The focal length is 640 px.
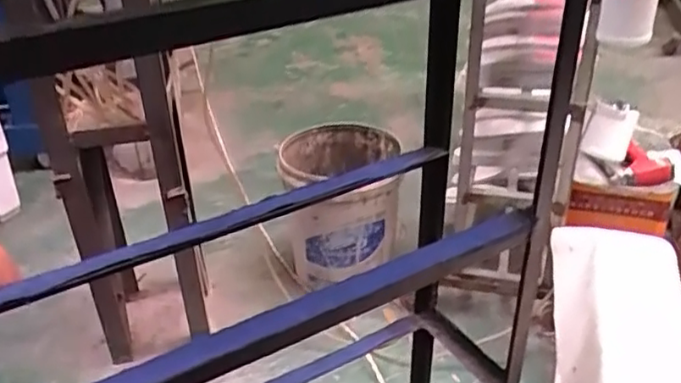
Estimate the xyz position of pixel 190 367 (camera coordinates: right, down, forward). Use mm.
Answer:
(-129, 151, 548)

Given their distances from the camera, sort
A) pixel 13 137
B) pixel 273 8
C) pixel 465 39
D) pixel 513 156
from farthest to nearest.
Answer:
pixel 13 137 → pixel 513 156 → pixel 465 39 → pixel 273 8

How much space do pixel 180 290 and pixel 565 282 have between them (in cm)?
97.1

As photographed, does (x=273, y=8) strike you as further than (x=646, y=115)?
No

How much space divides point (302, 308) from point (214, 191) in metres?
1.631

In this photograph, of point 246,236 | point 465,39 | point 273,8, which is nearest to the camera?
point 273,8

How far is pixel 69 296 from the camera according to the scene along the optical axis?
143.1 centimetres

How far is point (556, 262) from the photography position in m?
1.356

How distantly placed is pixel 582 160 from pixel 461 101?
0.357m

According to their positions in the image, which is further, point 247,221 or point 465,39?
point 465,39

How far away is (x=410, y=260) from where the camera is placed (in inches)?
26.10

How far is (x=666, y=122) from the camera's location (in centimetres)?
235.0

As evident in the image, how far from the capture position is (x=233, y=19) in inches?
15.45

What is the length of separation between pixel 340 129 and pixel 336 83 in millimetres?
1251

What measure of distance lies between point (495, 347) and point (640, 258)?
1.192ft

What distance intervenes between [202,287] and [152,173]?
0.679m

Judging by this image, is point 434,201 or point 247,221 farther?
point 434,201

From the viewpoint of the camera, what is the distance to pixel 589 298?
3.915 ft

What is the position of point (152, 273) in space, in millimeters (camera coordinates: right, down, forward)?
(-497, 216, 1687)

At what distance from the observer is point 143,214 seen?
219.0 centimetres

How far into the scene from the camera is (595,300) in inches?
45.46

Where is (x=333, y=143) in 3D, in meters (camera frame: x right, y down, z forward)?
(-0.020, -0.130, 1.734)

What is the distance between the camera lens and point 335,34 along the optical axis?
2.619 m
